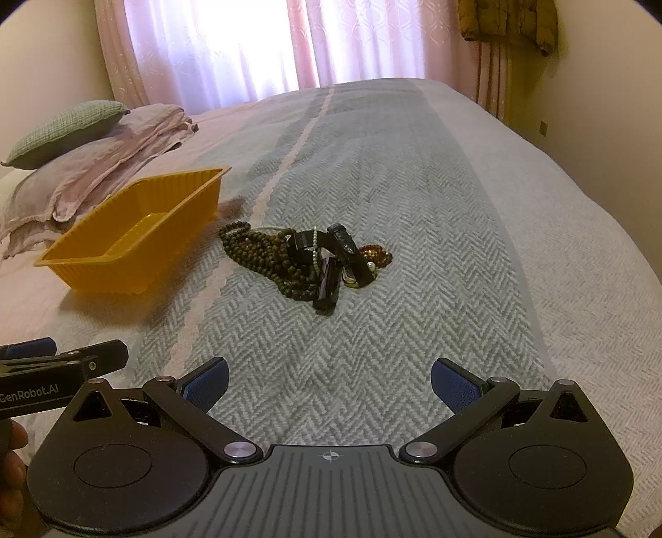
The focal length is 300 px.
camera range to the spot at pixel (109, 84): 160 centimeters.
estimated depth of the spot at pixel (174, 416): 7 centimeters.
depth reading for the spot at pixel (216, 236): 41 centimeters.
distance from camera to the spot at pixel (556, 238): 29 centimeters.
